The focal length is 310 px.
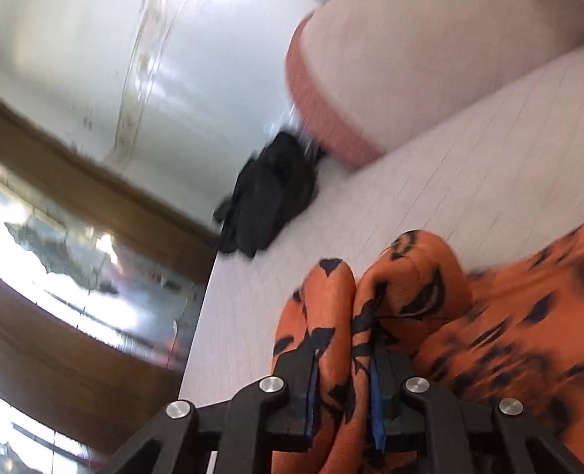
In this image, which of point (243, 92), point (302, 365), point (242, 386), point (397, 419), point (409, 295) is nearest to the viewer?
point (397, 419)

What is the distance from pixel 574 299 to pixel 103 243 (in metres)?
1.24

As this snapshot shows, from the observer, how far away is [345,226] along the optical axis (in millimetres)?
402

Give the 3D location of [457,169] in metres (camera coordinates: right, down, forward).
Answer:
(0.165, -0.070, 0.271)

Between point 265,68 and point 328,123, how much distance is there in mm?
380

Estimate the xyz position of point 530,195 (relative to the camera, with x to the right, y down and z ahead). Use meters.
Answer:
(0.182, -0.034, 0.183)

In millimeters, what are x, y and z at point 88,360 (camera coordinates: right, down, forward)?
(-731, 415, 837)

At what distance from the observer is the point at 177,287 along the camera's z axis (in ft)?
3.65

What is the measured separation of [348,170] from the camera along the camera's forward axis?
0.49 meters

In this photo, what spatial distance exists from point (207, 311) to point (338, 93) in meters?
0.60

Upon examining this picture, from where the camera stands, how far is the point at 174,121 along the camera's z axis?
3.040 feet

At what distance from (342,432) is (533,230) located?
0.644 ft

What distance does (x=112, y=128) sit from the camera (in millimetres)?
1005

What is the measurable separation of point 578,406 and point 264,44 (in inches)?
31.61

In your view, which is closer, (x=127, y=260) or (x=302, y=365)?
(x=302, y=365)

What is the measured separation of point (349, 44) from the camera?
346 mm

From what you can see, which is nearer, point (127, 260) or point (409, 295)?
point (409, 295)

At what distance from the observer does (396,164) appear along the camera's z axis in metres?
0.38

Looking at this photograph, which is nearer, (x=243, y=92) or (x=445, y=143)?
(x=445, y=143)

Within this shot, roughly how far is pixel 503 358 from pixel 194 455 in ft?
0.47

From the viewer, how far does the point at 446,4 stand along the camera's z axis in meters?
0.24

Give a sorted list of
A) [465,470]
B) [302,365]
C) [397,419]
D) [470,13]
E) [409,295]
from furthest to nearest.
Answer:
[470,13] > [409,295] > [302,365] > [397,419] > [465,470]

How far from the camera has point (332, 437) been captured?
7.5 centimetres
